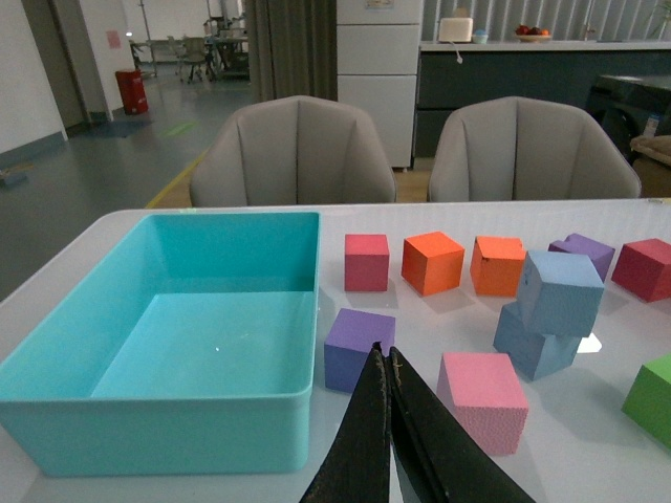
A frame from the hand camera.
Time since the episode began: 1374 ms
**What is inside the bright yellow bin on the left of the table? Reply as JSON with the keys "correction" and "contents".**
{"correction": "The bin on the left is turquoise, not bright yellow.", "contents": "It looks empty."}

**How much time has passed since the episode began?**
1374 ms have passed since the episode began.

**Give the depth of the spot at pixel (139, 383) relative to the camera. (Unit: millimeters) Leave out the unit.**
436

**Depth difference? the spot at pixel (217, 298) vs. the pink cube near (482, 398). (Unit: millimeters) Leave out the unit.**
237

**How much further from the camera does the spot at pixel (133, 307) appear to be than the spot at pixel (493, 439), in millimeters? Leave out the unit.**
167

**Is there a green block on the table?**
Yes, at the right edge.

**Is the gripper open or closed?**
The gripper is closed, with its finger tips together.

